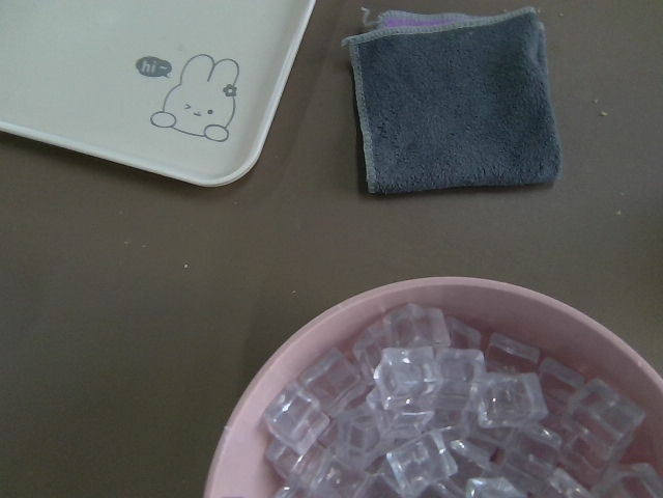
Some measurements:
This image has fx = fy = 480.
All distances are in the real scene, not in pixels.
Prompt: Compute the norm of the vector from the spot at pixel (492, 311) to the spot at pixel (111, 110). A rough figure will do.
Response: about 30 cm

Prompt: Can you tell how far the spot at pixel (445, 366) is from the camera? A rough figure will do.
Response: about 22 cm

Prompt: How far is it from the spot at pixel (505, 98) over to the spot at pixel (293, 391)? A rough figure will do.
Response: about 23 cm

Prompt: Measured from the camera, is the spot at pixel (646, 222) farther than the spot at pixel (492, 311)? True or false?
Response: true

